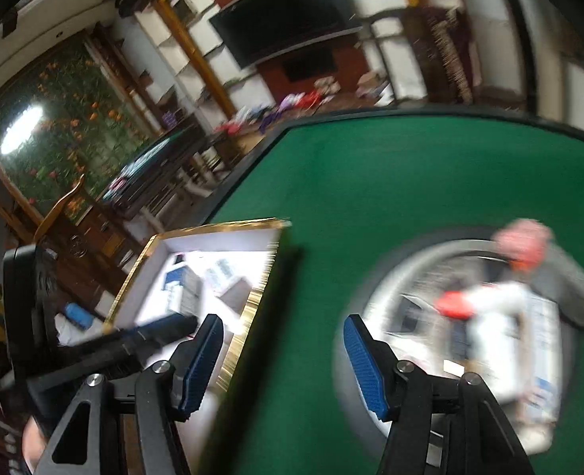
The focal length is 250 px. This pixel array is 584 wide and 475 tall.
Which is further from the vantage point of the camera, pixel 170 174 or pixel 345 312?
pixel 170 174

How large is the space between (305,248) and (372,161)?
170 millimetres

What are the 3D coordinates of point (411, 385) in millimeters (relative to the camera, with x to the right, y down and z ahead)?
(39, 46, 62)

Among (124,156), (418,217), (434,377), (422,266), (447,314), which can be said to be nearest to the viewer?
(434,377)

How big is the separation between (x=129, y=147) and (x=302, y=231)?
3180mm

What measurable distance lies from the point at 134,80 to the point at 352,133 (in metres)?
3.433

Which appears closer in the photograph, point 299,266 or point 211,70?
point 299,266

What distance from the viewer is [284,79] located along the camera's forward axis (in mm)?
2021

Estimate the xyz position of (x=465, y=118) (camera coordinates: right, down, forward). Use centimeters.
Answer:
(31.1, -22.0, 32.3)

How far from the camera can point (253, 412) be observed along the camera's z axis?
16.2 cm

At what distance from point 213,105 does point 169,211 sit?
1353 millimetres

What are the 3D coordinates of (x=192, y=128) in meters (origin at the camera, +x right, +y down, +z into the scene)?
(-0.716, -0.806, 1.566)

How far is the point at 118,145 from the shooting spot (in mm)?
2314

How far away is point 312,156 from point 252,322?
12.25 inches

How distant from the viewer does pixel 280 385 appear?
0.567ft

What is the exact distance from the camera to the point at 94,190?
2140 millimetres

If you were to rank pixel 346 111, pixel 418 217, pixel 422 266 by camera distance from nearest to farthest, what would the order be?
1. pixel 422 266
2. pixel 418 217
3. pixel 346 111

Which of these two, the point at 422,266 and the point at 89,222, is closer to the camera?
the point at 422,266

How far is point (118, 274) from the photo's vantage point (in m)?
0.840

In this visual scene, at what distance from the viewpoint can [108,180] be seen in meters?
2.274

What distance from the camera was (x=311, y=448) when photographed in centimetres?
12.7

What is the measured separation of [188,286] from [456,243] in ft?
0.917

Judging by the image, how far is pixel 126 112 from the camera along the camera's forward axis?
229.7cm
